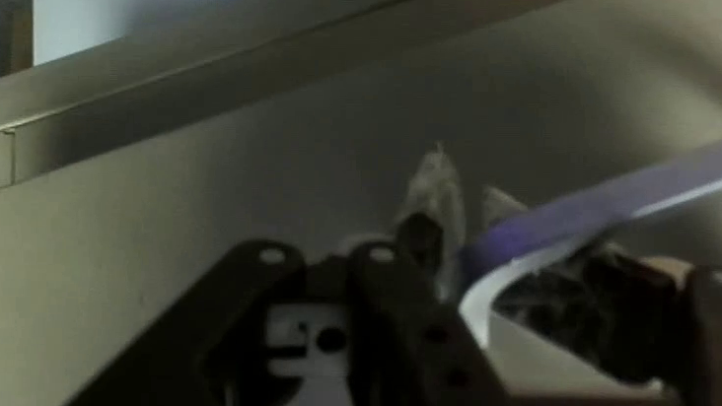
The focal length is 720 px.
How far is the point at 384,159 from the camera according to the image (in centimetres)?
19.6

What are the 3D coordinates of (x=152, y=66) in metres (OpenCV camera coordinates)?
(-0.092, -0.060, 0.312)

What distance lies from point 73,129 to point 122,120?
0.85 inches

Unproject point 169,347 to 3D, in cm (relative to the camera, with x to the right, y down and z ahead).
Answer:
(-2.7, 2.1, 10.3)

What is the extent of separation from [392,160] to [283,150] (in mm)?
31

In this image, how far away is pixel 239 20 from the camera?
1.061 ft

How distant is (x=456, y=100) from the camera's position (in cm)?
20.4

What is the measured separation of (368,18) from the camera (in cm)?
31.1

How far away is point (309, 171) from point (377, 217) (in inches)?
0.95

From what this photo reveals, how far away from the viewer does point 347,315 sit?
0.123 metres

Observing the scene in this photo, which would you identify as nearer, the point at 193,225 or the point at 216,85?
the point at 193,225

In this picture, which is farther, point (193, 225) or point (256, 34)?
point (256, 34)

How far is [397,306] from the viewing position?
0.107 m

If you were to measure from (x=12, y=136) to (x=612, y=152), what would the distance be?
0.238 m

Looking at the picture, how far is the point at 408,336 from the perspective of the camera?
9.9 cm

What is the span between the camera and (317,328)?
0.410ft
